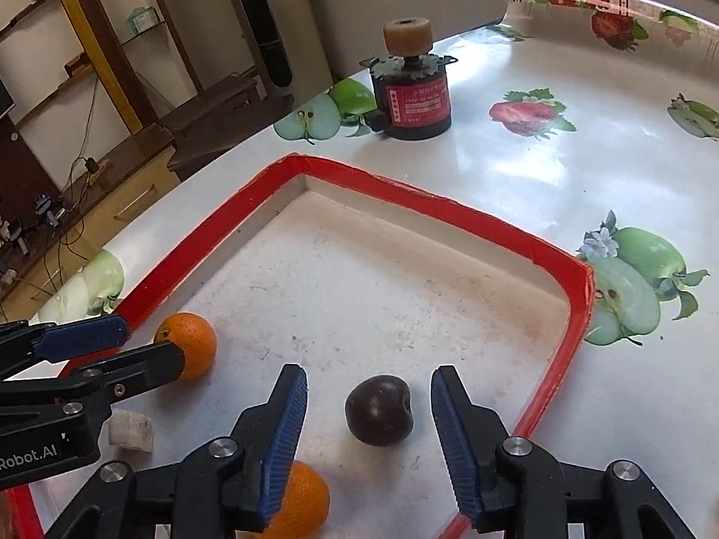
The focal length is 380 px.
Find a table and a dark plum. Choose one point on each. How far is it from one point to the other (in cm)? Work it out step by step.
Table: at (655, 429), depth ≈ 11.9 cm
Dark plum: at (379, 410), depth ≈ 13.5 cm
Difference across the image ≈ 12.1 cm
Depth difference = 13.5 - 11.9 = 1.6 cm
Total distance = √(difference across the image² + depth difference²) = √(12.1² + 1.6²) = 12.2 cm
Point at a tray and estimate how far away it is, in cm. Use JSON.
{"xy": [222, 418], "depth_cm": 16.7}
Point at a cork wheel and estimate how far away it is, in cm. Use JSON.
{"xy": [408, 37], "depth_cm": 21.7}
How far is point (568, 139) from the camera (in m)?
0.245
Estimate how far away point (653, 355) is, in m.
0.139
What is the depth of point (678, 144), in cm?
22.1
